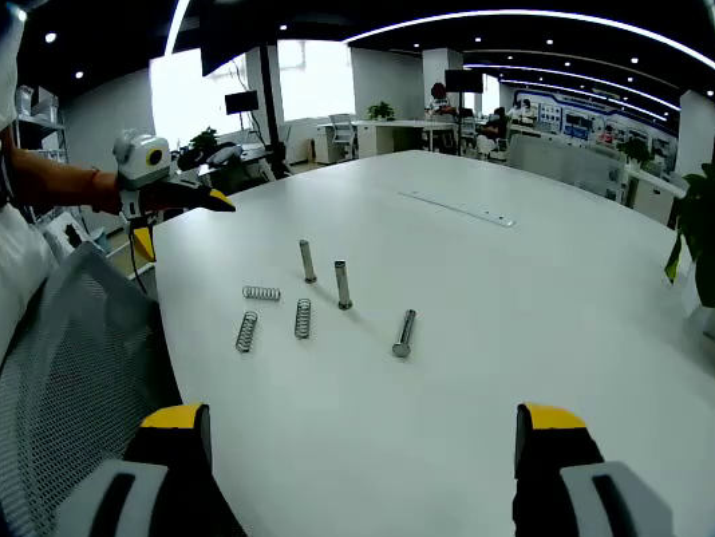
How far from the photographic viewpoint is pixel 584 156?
0.73m

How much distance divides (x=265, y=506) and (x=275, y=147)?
1.14m

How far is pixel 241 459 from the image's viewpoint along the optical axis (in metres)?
0.17

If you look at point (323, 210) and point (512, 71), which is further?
point (512, 71)

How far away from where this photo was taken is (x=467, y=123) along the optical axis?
3766 millimetres

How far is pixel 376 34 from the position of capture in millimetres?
4071

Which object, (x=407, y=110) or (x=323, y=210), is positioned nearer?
(x=323, y=210)

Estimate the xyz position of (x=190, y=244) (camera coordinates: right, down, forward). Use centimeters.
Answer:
(-35.7, -5.4, 52.8)

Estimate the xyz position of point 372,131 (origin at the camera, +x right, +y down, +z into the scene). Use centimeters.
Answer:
(20.9, -195.1, 369.7)

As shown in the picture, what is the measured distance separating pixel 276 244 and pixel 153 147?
27.1cm

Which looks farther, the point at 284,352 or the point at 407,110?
the point at 407,110

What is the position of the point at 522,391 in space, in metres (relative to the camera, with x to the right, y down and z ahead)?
(0.146, 0.108, 0.201)

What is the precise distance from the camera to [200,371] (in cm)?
24.7

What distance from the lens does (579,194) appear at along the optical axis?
0.69m

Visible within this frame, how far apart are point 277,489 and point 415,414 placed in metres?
0.12

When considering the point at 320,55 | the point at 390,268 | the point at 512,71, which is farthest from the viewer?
the point at 512,71

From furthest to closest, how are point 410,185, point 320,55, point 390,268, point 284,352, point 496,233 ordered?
point 320,55 → point 410,185 → point 496,233 → point 390,268 → point 284,352

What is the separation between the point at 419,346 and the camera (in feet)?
0.87

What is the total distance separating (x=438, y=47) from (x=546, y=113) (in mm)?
2879

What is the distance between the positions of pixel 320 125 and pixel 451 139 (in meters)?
2.45

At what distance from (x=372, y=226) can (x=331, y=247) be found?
99mm

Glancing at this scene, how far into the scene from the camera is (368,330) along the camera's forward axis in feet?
0.95

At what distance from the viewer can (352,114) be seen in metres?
5.08
